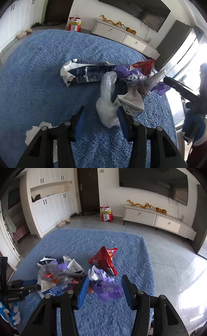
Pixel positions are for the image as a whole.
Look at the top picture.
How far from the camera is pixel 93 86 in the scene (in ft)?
0.57

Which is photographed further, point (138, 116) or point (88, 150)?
point (138, 116)

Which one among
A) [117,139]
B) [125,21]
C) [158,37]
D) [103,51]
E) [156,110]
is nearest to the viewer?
[117,139]

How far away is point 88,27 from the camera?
143.3cm

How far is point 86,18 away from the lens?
126.4 centimetres

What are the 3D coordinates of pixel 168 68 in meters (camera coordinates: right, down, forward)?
(1.742, -0.445, 1.675)

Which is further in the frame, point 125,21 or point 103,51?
point 125,21

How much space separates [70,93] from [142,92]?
0.464 ft

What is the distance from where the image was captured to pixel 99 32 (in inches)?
51.41

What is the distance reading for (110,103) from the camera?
0.403ft

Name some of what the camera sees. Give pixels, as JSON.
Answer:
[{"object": "window", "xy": [188, 66]}]

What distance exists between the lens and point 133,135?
6.2 centimetres

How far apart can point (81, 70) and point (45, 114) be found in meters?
0.10

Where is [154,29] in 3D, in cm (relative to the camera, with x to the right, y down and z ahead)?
(124.8, -134.2, 137.3)

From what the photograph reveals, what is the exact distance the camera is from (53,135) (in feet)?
0.19

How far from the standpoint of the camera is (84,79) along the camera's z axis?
16.0 cm

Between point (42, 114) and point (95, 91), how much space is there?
0.11 metres

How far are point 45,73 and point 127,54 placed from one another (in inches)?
12.54
